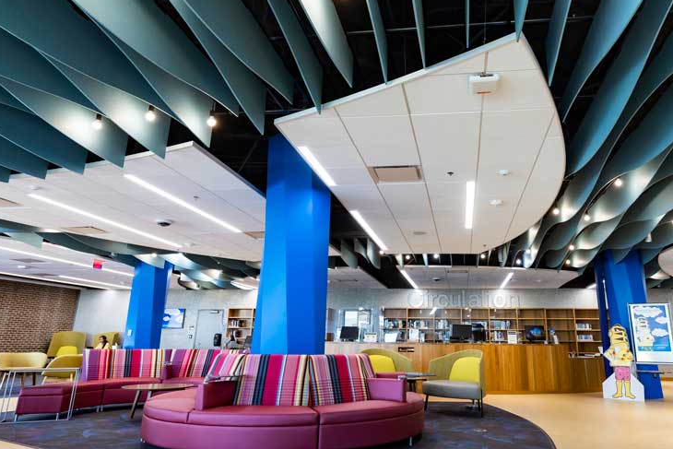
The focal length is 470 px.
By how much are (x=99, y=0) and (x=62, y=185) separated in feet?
15.2

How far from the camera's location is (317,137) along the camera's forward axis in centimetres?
494

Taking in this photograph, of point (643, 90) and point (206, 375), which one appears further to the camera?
point (206, 375)

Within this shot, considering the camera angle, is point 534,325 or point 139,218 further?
point 534,325

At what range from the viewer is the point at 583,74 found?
12.1ft

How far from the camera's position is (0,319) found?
58.7 ft

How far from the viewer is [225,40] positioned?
135 inches

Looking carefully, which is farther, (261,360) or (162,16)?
(261,360)

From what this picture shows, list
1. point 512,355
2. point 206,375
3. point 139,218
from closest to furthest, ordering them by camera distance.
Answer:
point 206,375 < point 139,218 < point 512,355

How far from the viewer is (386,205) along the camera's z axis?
6967mm

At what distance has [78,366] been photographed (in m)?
8.15

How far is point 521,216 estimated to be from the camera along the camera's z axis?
6.96m

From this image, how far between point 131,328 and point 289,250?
8.84 m

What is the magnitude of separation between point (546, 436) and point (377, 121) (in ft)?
13.3

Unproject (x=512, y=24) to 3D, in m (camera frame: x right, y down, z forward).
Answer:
(1.79, -2.04, 4.48)

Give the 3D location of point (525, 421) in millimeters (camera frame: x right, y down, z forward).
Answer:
(2668, 2763, 6250)

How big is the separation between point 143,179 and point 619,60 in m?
5.85

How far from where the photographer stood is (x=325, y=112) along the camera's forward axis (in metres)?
4.40

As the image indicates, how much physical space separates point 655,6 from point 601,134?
154 cm

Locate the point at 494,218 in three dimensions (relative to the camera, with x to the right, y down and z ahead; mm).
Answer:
(2570, -89, 7215)

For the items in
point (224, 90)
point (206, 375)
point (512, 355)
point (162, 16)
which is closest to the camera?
point (162, 16)

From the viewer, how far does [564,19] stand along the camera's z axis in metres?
3.10

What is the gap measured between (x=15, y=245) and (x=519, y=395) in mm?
11842
